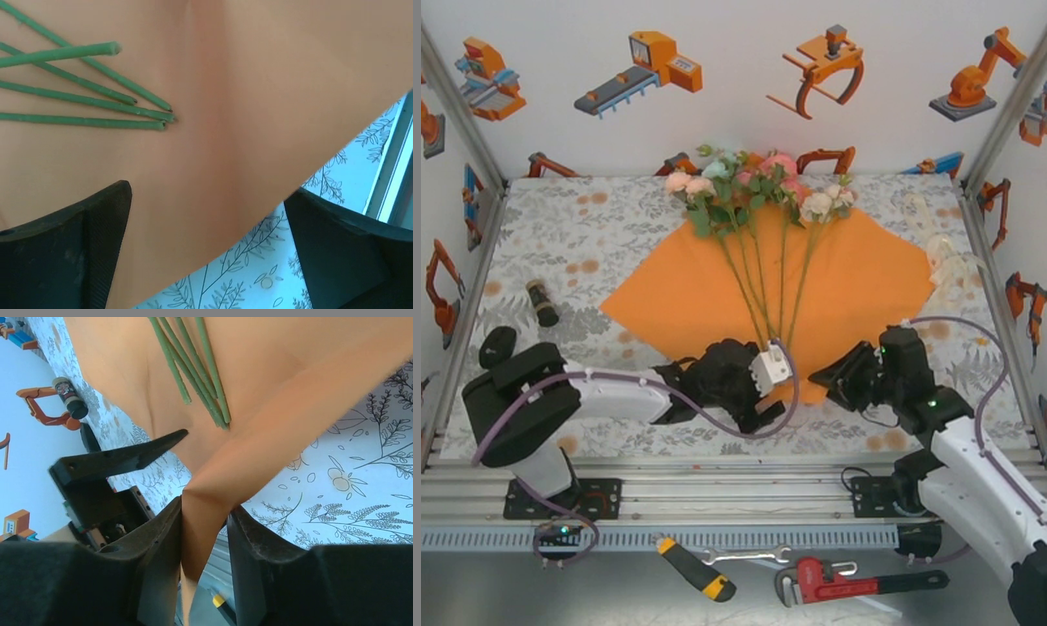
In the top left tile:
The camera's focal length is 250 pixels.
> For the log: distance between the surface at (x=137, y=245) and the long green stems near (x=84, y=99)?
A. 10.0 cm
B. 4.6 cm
A. 10.0 cm
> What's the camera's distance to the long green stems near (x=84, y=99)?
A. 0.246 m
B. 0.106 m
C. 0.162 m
C. 0.162 m
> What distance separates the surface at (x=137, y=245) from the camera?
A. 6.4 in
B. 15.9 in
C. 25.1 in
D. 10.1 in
A. 6.4 in
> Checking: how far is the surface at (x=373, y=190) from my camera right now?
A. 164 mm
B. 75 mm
A. 164 mm
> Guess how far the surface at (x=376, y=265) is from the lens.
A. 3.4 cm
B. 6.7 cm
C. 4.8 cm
B. 6.7 cm
